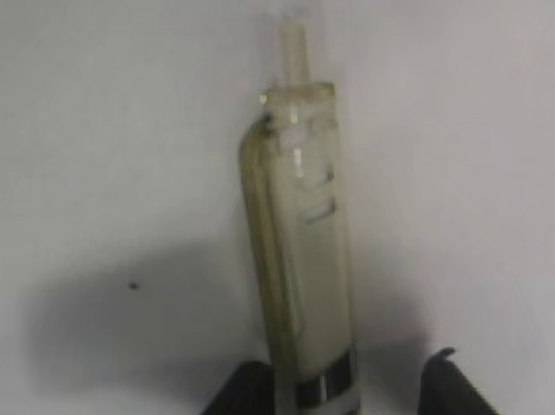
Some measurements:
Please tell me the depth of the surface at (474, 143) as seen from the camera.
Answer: ~10.7 centimetres
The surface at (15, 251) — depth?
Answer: ~11.2 centimetres
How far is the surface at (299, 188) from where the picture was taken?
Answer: ~10.0 centimetres
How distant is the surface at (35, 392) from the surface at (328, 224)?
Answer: ~6.0 centimetres
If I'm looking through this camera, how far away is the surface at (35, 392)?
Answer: ~12.0 centimetres
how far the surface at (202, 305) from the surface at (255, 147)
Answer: ~3.0 centimetres
